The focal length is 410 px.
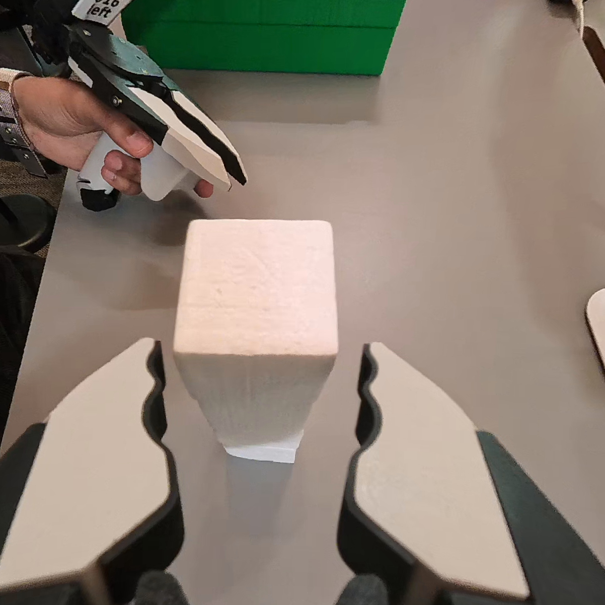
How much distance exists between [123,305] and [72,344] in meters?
0.053

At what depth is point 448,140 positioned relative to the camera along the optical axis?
473 millimetres

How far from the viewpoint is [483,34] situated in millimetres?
572

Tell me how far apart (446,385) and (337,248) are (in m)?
0.153

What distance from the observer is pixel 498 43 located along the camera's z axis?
564mm

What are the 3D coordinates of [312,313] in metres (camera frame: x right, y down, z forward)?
(0.002, 0.005, 0.115)

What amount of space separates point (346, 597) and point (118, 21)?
689 mm

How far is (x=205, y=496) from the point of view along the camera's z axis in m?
0.264

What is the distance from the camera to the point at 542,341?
0.351 metres

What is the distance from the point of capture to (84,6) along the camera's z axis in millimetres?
304

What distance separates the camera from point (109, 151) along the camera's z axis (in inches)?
13.17

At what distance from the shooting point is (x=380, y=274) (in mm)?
377

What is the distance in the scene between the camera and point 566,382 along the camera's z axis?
33.3 centimetres

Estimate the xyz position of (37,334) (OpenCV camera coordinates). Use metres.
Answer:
(-0.224, 0.030, 0.319)

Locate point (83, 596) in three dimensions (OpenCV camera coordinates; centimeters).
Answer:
(-3.3, 4.5, 5.2)
